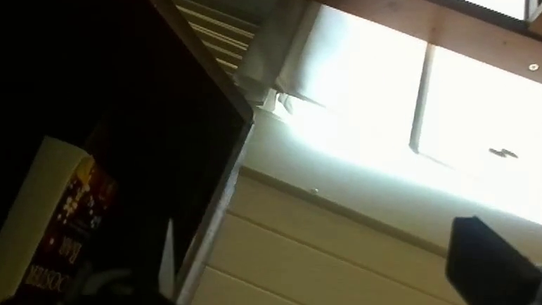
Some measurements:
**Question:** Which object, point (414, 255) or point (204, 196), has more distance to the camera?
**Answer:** point (414, 255)

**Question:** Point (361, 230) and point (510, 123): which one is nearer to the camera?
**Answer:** point (361, 230)

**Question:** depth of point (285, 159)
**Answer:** about 78 cm

